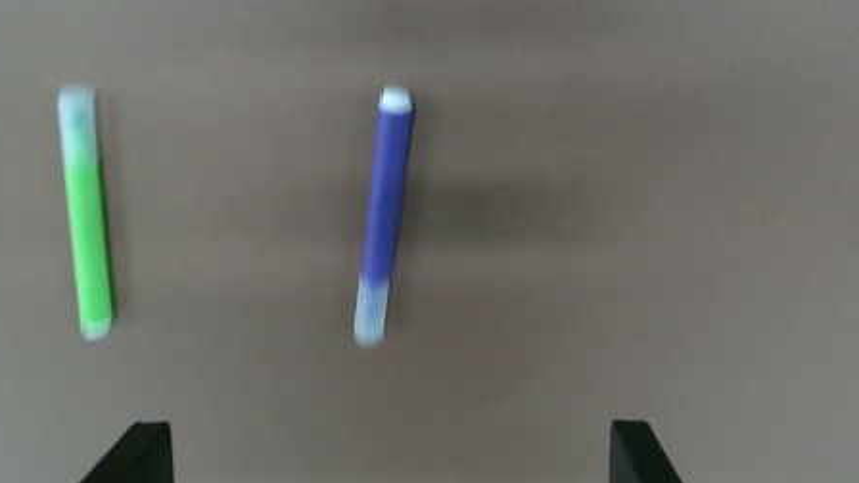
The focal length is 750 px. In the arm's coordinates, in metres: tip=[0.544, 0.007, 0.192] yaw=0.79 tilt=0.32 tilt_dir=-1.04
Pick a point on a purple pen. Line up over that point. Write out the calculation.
Purple pen: at (392, 135)
Going straight down, the gripper lands at: (451, 126)
Gap right in the image ≈ -0.026 m
Gap up in the image ≈ -0.001 m
Image right, in the arm's axes = (cos(yaw), sin(yaw)) = (cos(0.79), sin(0.79)) = (0.704, 0.710)
Image up, in the arm's axes = (-sin(yaw), cos(yaw)) = (-0.710, 0.704)
Move = gap right × image right + gap up × image up = -0.026 × (0.704, 0.710) + (-0.001) × (-0.710, 0.704) = (-0.018, -0.019) m
Goal = tip + move = (0.544, 0.007) + (-0.018, -0.019) = (0.526, -0.012) m
Distance to move = √((-0.018)² + (-0.019)²) = 0.026 m
Lined up already (within 0.02 m)? 0.026 ≥ 0.02, so no
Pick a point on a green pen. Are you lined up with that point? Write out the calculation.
Green pen: at (77, 100)
Going straight down, the gripper lands at: (451, 126)
Gap right in the image ≈ -0.176 m
Gap up in the image ≈ 0.014 m
Image right, in the arm's axes = (cos(yaw), sin(yaw)) = (cos(0.79), sin(0.79)) = (0.704, 0.710)
Image up, in the arm's axes = (-sin(yaw), cos(yaw)) = (-0.710, 0.704)
Move = gap right × image right + gap up × image up = -0.176 × (0.704, 0.710) + 0.014 × (-0.710, 0.704) = (-0.134, -0.115) m
Goal = tip + move = (0.544, 0.007) + (-0.134, -0.115) = (0.410, -0.108) m
Distance to move = √((-0.134)² + (-0.115)²) = 0.177 m
Lined up (within 0.02 m)? 0.177 ≥ 0.02, so no
